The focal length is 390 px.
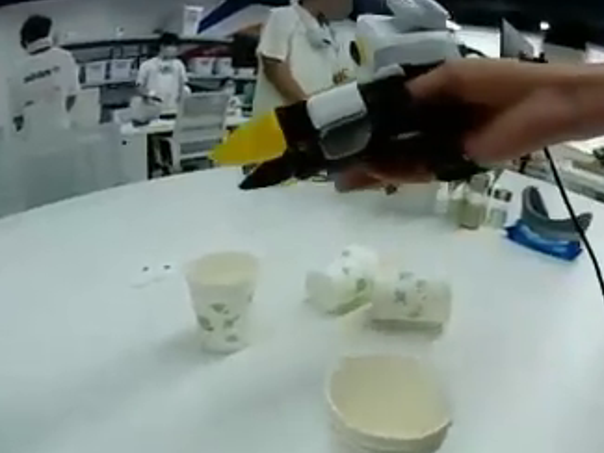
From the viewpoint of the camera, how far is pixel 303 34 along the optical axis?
143.8 centimetres

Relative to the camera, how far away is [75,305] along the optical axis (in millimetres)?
458

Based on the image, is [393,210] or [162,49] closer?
[393,210]

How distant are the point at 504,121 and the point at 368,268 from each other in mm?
271

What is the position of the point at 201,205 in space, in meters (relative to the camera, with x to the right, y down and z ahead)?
(-0.225, -0.053, 0.863)

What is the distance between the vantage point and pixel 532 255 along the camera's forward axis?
0.701m

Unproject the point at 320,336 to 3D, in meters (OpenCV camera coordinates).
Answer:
(0.019, 0.119, 0.415)

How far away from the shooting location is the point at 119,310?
0.450 m

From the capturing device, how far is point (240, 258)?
1.322 ft

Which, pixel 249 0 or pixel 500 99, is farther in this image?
pixel 249 0

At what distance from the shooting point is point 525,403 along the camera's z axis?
1.012 feet

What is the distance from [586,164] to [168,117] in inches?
163.18

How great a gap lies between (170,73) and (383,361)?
3.995m

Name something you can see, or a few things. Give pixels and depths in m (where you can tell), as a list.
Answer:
- round white table [19,400]
- single upright paper cup [223,299]: 0.355 m

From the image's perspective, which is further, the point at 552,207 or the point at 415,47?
the point at 552,207

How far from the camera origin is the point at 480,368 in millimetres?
365

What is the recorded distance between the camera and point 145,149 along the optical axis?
8.992 ft

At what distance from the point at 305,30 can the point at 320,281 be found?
1.296 m
